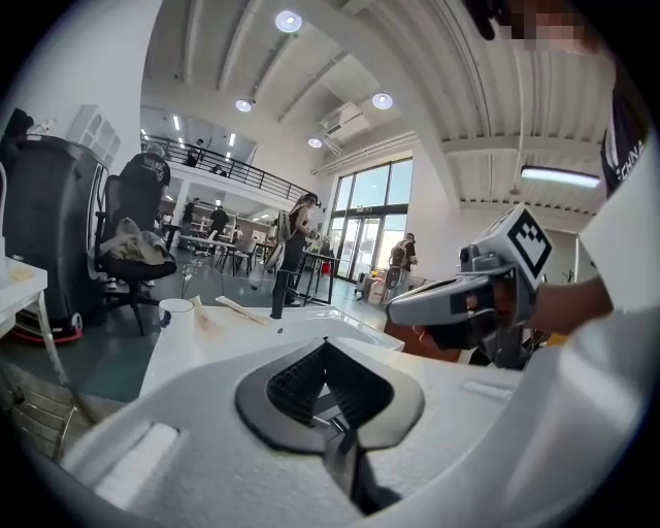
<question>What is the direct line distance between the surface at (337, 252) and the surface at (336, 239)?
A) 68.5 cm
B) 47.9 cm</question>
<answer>B</answer>
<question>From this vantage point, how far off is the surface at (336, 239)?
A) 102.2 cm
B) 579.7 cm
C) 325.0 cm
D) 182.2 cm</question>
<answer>B</answer>
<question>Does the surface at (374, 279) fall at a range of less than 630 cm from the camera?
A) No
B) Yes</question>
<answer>B</answer>
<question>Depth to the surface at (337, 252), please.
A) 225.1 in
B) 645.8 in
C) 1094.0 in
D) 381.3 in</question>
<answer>A</answer>
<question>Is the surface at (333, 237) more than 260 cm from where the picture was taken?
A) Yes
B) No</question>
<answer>A</answer>
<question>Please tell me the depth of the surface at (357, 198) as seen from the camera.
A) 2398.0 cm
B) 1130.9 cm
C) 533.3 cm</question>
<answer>C</answer>
